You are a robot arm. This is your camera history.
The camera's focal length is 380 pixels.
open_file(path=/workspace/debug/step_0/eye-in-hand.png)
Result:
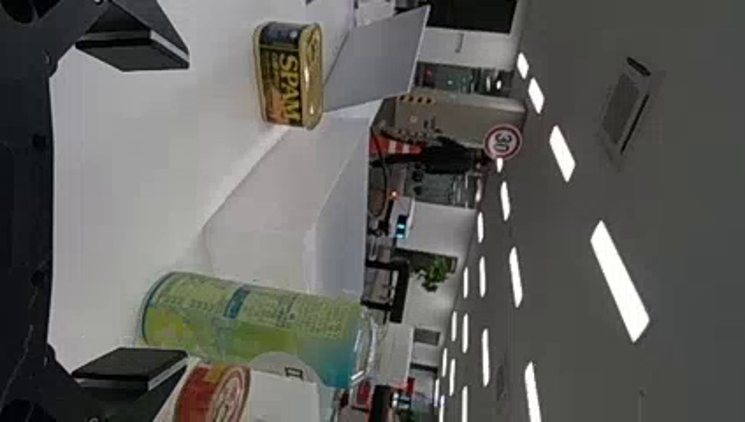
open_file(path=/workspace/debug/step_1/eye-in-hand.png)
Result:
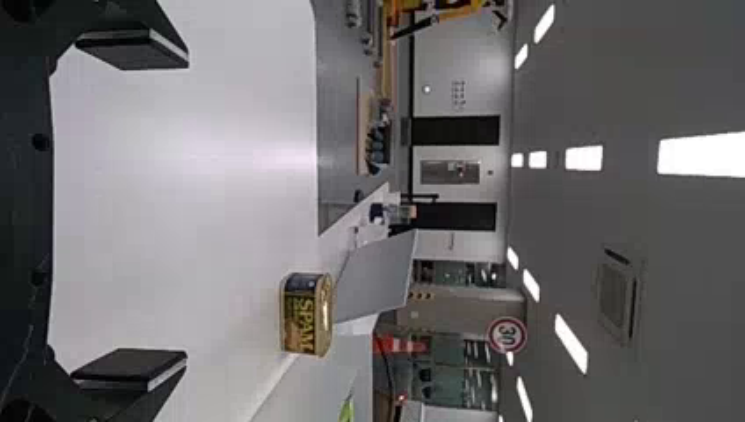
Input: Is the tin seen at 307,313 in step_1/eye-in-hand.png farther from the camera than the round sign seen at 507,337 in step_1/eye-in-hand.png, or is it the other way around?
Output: The round sign lies farther out.
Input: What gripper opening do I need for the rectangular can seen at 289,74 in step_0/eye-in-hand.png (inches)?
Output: Just about 2.6 inches.
